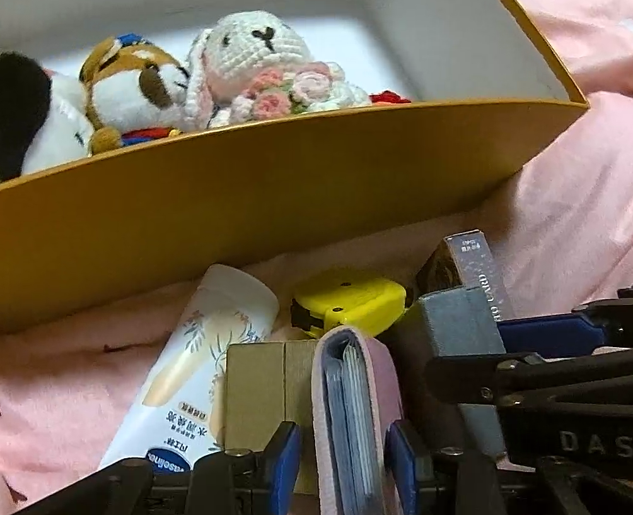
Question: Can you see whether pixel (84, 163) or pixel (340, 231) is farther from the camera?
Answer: pixel (340, 231)

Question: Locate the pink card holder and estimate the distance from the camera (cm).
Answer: (354, 421), 13.3 centimetres

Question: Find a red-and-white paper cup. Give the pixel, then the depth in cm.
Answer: The camera can't see the red-and-white paper cup from here.

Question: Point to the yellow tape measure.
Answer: (352, 300)

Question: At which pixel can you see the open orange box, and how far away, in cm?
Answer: (220, 202), 17.4 centimetres

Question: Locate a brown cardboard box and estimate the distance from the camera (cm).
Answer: (264, 385), 17.3 centimetres

